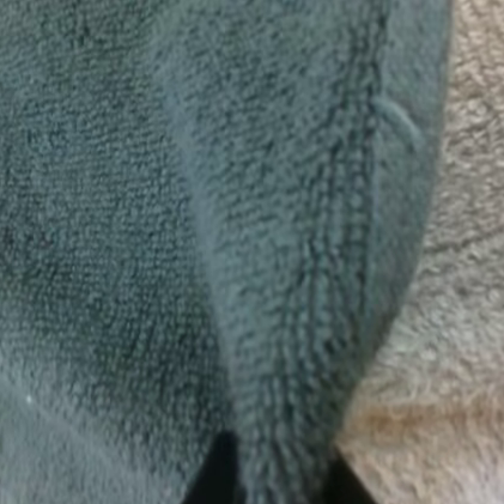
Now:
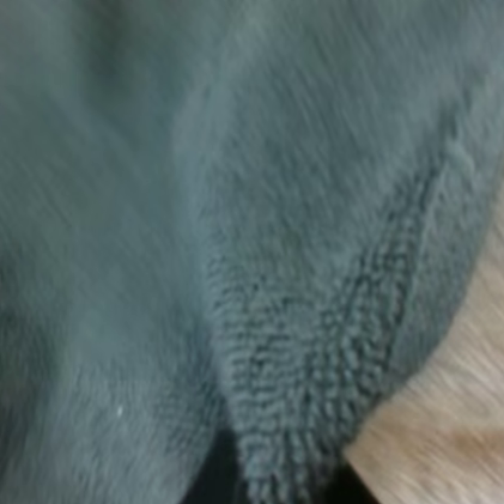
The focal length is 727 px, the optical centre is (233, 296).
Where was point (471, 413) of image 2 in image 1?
[386, 386]
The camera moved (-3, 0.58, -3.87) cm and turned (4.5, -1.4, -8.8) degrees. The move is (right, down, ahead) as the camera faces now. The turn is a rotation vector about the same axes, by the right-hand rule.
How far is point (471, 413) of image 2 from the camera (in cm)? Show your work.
In image 1: (386, 386)
Lens distortion: small
Corrected for the turn = (386, 386) rotated by (-4.5, 1.4, 8.8) degrees = (387, 469)
Disparity in x = 387 − 471 = -84 px
Pixels from centre = 387 − 233 = 154 px
Depth = (focal length × move right − pixels from centre × move ahead) / disparity = (727 × (-3) − 154 × (-3.87)) / (-84) = (-2181 − (-595.98)) / (-84) = -1585.02 / (-84) = 18.9 cm
